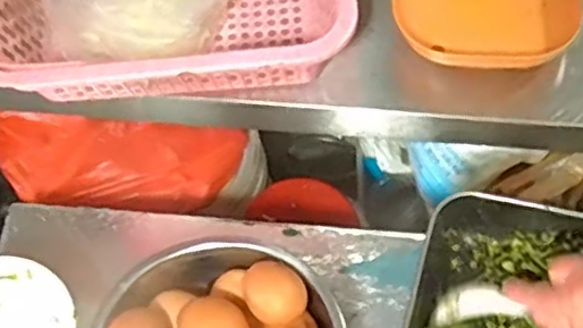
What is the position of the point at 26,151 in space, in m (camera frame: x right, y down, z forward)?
(-0.235, -0.009, 0.729)

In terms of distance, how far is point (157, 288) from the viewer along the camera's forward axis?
568 mm

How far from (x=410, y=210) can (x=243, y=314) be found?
0.163m

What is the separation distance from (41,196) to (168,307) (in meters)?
0.204

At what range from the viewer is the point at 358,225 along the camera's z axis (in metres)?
0.609

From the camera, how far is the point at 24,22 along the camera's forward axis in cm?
58.0

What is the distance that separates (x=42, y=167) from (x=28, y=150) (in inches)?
0.86

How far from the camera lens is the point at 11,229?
65.1 centimetres

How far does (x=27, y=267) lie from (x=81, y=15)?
19.4 cm

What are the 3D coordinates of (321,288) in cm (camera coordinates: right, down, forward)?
(2.3, 9.4, 56.5)

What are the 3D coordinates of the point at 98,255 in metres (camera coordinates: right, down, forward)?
(-0.154, 0.076, 0.639)

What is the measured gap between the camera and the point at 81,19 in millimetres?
537

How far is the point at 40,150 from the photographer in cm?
73.0

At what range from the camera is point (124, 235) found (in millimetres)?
646

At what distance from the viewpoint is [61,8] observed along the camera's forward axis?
0.536m

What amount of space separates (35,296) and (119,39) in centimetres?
21.2

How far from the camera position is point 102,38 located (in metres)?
0.540

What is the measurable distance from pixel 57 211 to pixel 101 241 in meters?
0.045
